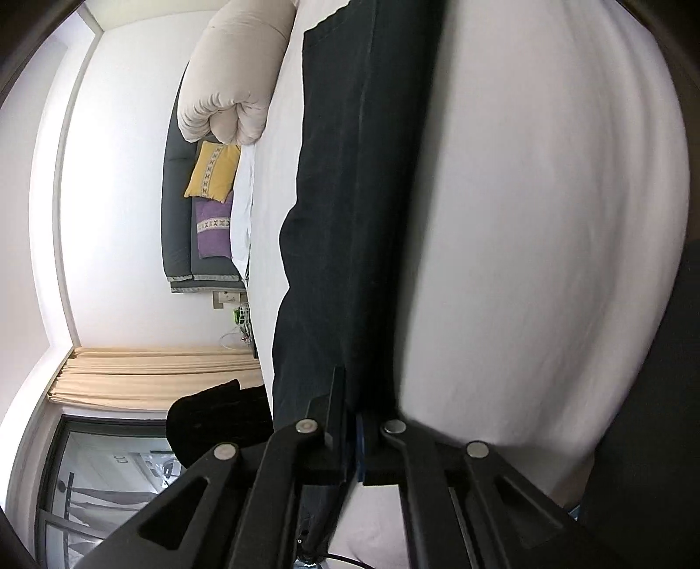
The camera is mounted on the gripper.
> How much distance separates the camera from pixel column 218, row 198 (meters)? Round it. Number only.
1.4
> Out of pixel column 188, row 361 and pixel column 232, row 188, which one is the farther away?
pixel column 188, row 361
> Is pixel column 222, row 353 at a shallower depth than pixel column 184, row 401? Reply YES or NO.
NO.
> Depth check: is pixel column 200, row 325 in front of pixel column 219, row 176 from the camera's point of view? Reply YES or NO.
NO.
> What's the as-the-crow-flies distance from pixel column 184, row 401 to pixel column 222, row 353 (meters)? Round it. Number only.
0.7
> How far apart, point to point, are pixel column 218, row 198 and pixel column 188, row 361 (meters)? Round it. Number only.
1.3
